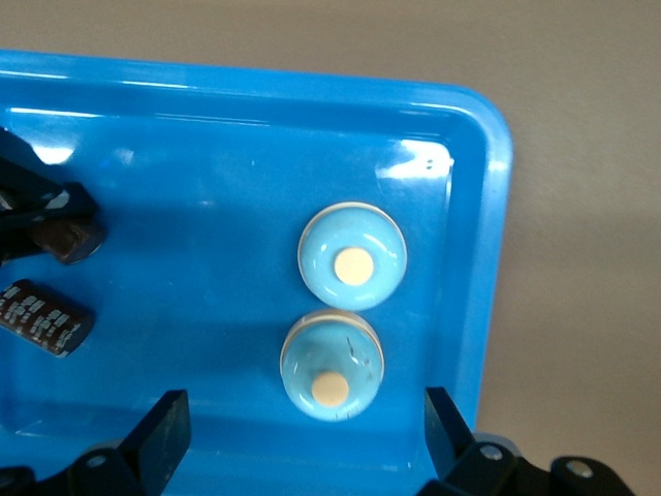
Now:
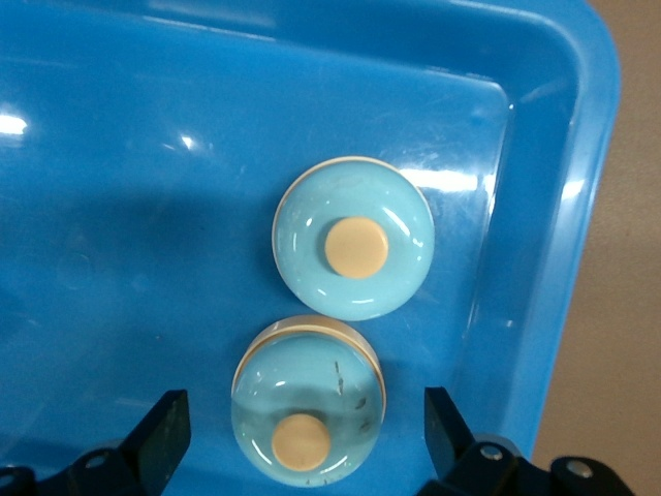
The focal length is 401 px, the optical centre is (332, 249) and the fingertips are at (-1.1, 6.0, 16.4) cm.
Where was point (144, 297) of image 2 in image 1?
[212, 307]
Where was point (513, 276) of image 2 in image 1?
[458, 272]
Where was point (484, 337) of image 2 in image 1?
[445, 314]
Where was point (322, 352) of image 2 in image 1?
[338, 333]
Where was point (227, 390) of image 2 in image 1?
[275, 365]
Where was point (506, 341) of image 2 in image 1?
[457, 316]
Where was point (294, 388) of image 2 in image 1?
[322, 356]
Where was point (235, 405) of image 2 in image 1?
[284, 372]
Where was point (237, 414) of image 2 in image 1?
[286, 378]
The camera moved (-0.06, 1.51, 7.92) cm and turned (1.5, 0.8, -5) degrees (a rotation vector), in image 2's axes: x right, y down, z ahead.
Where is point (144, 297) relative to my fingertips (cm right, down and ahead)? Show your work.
In image 1: (212, 307)
Lens distortion: small
Corrected for the turn = (212, 307) rotated by (-1.5, -0.8, 5) degrees = (200, 307)
Shift in x = 200 - 144 = 56 px
Pixels from centre = 200 - 332 = -132 px
Depth = (focal length · move right - pixels from centre · move ahead) / shift = (401 · (-0.06) - (-132) · 7.92) / 56 = (-24.06 - (-1045.44)) / 56 = 1021.38 / 56 = 18.2 cm
Right of the camera = (x - centre x) · depth / focal length = (144 - 332) · 18.2 / 401 = -8.5 cm
Down from the camera = (y - centre y) · depth / focal length = (297 - 249) · 18.2 / 401 = 2.2 cm
From the fingertips = (right, down, depth) - fingertips = (-8.5, 2.2, 18.2) - (-1.1, 6.0, 16.4) = (-7.4, -3.8, 1.8) cm
Would closing now pinch that exact spot? no
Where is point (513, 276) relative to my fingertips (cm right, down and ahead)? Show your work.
In image 1: (458, 272)
Lens distortion: small
Corrected for the turn = (458, 272) rotated by (-1.5, -0.8, 5) degrees = (449, 293)
Shift in x = 449 - 513 = -64 px
Pixels from centre = 449 - 332 = 117 px
Depth = (focal length · move right - pixels from centre · move ahead) / shift = (401 · (-0.06) - 117 · 7.92) / (-64) = (-24.06 - 926.64) / (-64) = -950.7 / (-64) = 14.9 cm
Right of the camera = (x - centre x) · depth / focal length = (513 - 332) · 14.9 / 401 = 6.7 cm
Down from the camera = (y - centre y) · depth / focal length = (276 - 249) · 14.9 / 401 = 1.0 cm
From the fingertips = (right, down, depth) - fingertips = (6.7, 1.0, 14.9) - (-1.1, 6.0, 16.4) = (7.8, -5.0, -1.5) cm
Would closing now pinch that exact spot? no
